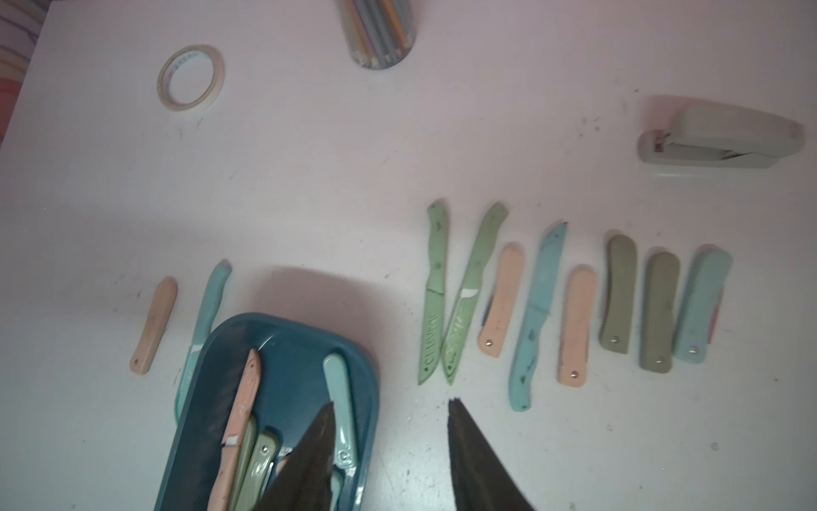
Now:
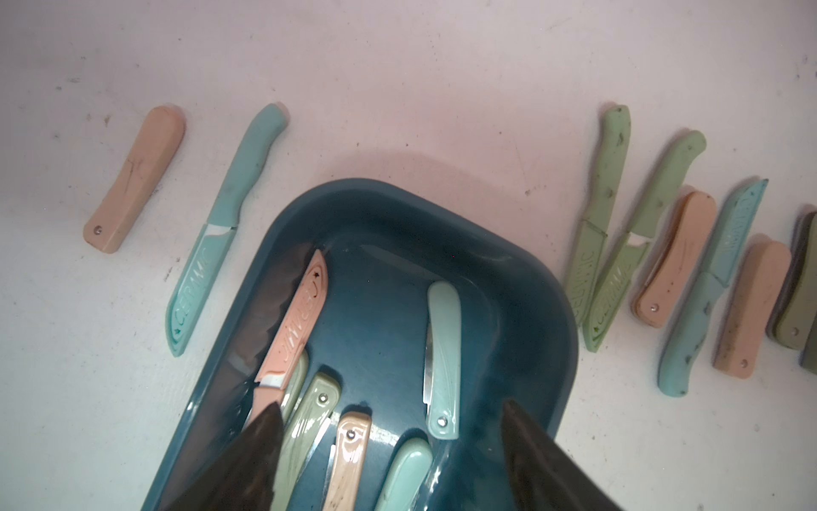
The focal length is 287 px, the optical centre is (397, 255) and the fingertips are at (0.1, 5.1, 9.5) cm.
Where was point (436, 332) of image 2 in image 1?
[331, 391]
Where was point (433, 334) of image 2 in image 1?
[330, 393]
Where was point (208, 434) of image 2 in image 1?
[197, 477]
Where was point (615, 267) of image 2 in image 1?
[456, 317]
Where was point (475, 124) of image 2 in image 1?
[344, 239]
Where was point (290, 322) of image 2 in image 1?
[239, 400]
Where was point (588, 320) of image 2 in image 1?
[443, 361]
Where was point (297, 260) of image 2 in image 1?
[239, 358]
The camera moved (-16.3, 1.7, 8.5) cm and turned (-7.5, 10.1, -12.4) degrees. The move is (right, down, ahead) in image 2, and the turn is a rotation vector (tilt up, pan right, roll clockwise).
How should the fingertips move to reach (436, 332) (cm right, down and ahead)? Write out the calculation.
Match in image 1: (331, 391)
Lens distortion: small
With the camera's turn undone = (331, 391) rotated by (7.5, -10.1, 12.4) degrees = (255, 332)
Parallax in x = 255 - 436 = -181 px
Pixels from centre = 255 - 397 = -142 px
Depth = (focal length * move right - pixels from centre * move ahead) / parallax = (287 * (-16.3) - (-142) * 8.5) / (-181) = (-4678.1 - (-1207)) / (-181) = -3471.1 / (-181) = 19.2 cm
Right of the camera ≈ 2.6 cm
Down from the camera ≈ 4.8 cm
Offset = (right, down, depth) - fingertips = (2.6, 4.8, 19.2) - (0.1, 5.1, 9.5) = (2.5, -0.3, 9.7) cm
Between the fingers? no
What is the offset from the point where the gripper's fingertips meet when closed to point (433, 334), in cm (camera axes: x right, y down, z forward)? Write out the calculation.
Match in image 1: (330, 393)
Lens distortion: small
With the camera's turn undone = (330, 393) rotated by (7.5, -10.1, 12.4) degrees = (254, 334)
Parallax in x = 254 - 433 = -179 px
Pixels from centre = 254 - 397 = -143 px
Depth = (focal length * move right - pixels from centre * move ahead) / parallax = (287 * (-16.3) - (-143) * 8.5) / (-179) = (-4678.1 - (-1215.5)) / (-179) = -3462.6 / (-179) = 19.3 cm
Right of the camera ≈ 2.4 cm
Down from the camera ≈ 5.0 cm
Offset = (right, down, depth) - fingertips = (2.4, 5.0, 19.3) - (0.1, 5.1, 9.5) = (2.3, -0.1, 9.8) cm
Between the fingers? no
